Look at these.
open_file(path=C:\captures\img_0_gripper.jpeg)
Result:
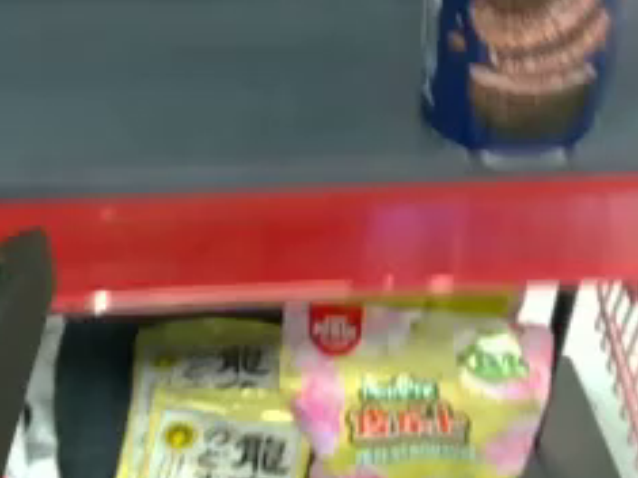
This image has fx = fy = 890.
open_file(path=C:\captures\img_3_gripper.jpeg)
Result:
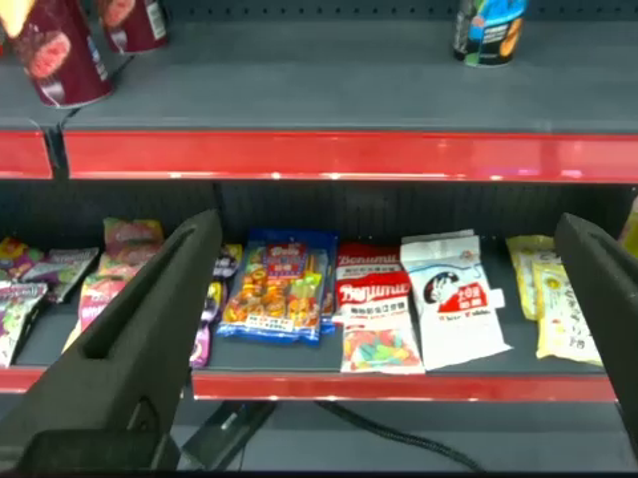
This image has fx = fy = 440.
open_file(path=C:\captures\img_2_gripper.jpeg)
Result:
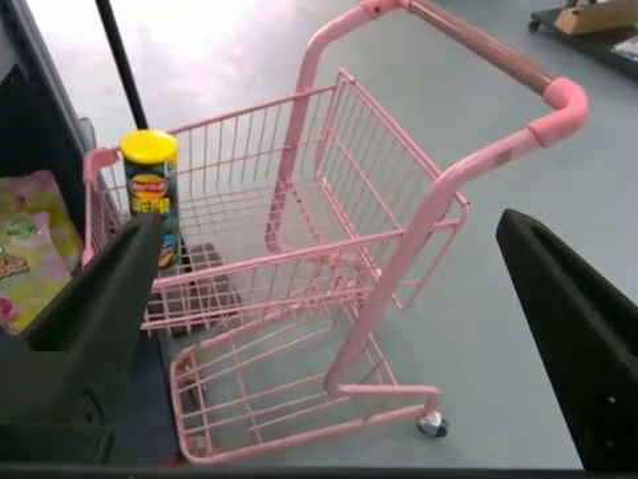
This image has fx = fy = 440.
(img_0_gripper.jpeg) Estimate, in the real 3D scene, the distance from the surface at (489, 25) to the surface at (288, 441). ~47.2 centimetres
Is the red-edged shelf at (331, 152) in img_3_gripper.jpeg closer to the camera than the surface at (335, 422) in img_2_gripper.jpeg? yes
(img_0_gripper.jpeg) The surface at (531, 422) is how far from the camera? ~56.2 centimetres
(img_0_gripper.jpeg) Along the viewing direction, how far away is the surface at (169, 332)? ~77.5 centimetres
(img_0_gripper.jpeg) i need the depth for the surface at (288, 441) ~69.0 centimetres
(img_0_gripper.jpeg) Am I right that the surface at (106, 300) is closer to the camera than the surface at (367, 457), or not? yes
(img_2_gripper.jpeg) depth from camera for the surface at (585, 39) ~257.8 centimetres
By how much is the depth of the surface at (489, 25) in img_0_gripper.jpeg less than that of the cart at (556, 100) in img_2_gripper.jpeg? 22.8 centimetres
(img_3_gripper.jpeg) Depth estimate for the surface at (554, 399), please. ~65.1 centimetres
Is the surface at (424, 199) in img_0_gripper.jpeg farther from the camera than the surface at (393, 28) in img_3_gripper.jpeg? no
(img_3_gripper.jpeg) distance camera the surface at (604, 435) ~90.9 centimetres
